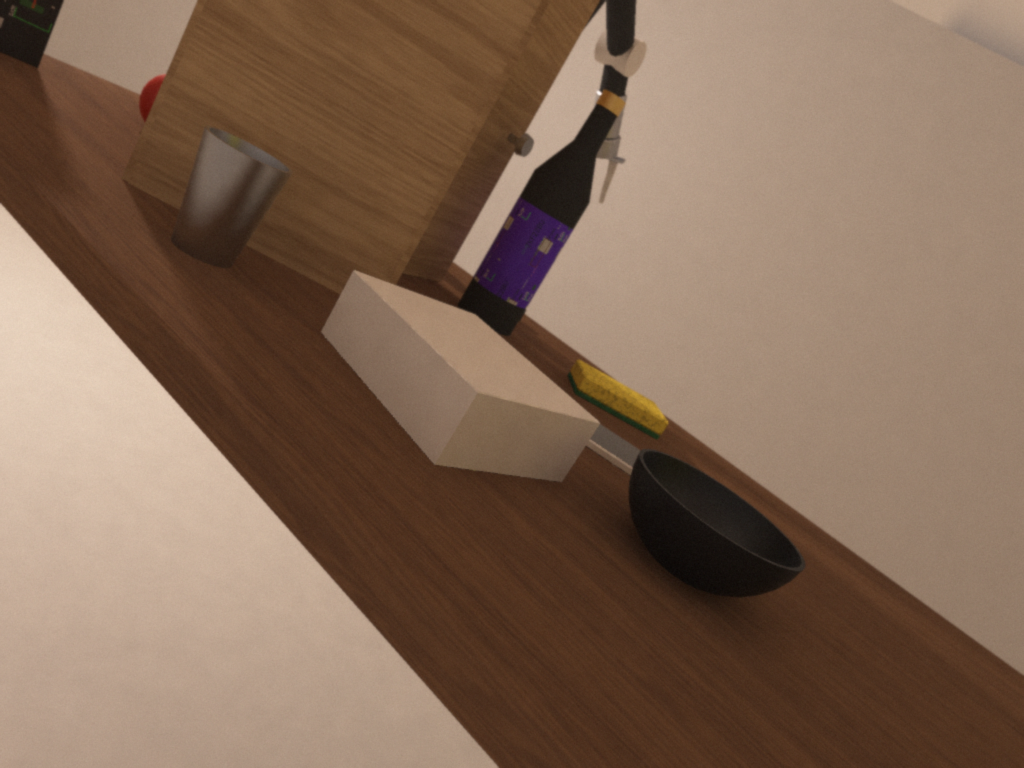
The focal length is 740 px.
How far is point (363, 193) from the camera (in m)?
0.642
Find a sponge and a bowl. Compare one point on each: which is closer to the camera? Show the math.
Sponge: at (617, 399), depth: about 83.0 cm
Bowl: at (698, 541), depth: about 45.8 cm
Comparison: 45.8 < 83.0
Closer to the camera: bowl
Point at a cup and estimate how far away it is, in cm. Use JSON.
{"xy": [226, 197], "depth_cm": 52.5}
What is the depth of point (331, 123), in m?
0.621
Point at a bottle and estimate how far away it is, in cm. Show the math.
Location: (539, 225)
Edge pixels: (521, 193), (575, 225)
Apparent size = sqrt((575 - 521)^2 + (225 - 193)^2) = 63 px
True size: about 7.3 cm
Distance = focal length * true size / apparent size = 740 * 7.3 / 63 = 85.7 cm
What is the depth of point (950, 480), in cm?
332.8
